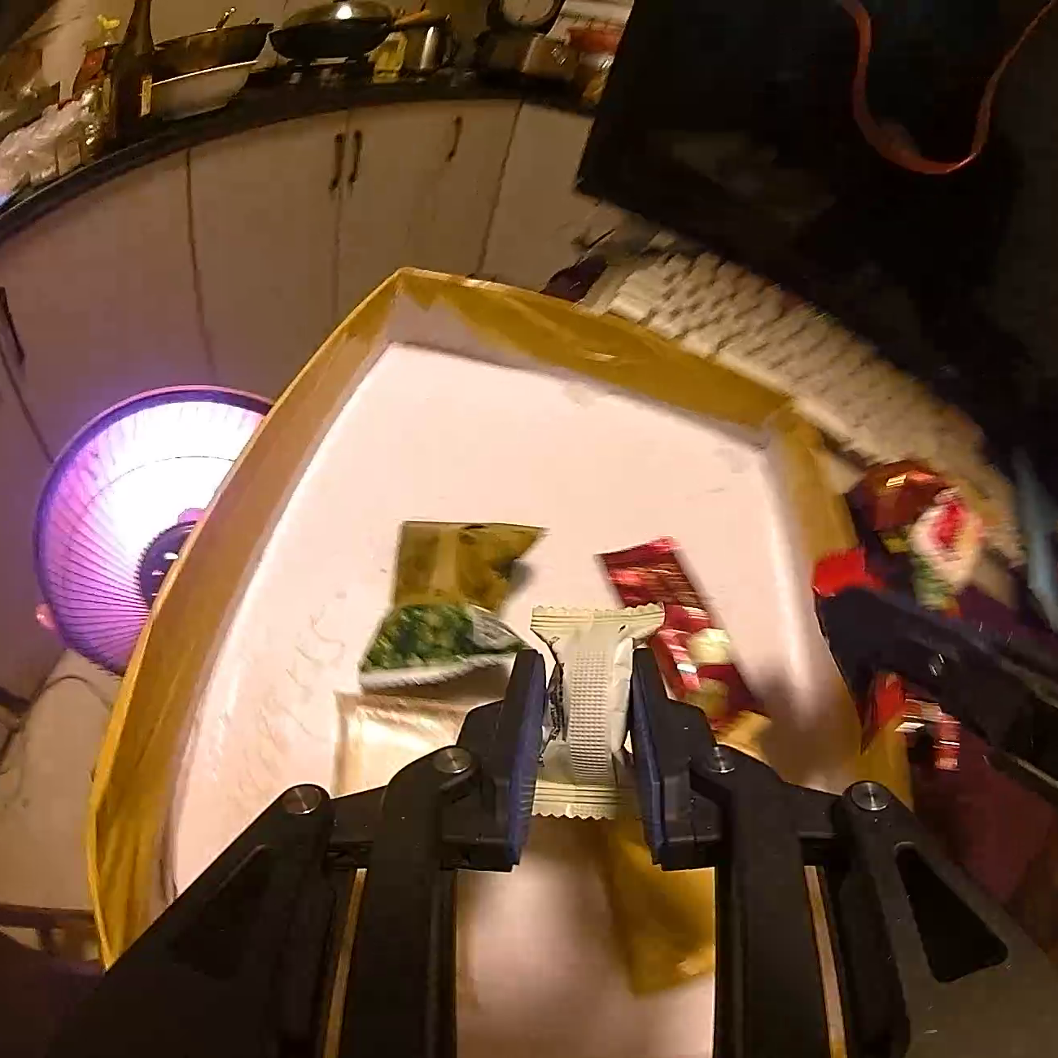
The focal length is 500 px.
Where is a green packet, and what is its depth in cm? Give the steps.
Position in the image: (429, 640)
Endpoints: (434, 603), (444, 680)
Size in the image = sqrt((444 - 434)**2 + (680 - 603)**2) = 78 px
True size ~ 2.2 cm
Distance from the camera = focal length * true size / size in the image = 500 * 2.2 / 78 = 14.1 cm
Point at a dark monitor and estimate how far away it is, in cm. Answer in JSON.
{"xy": [754, 141], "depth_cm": 26.8}
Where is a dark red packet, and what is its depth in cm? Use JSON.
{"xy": [691, 648], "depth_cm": 17.2}
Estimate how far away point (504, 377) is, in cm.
24.4
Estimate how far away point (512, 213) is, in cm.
141.0
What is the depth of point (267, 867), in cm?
5.0
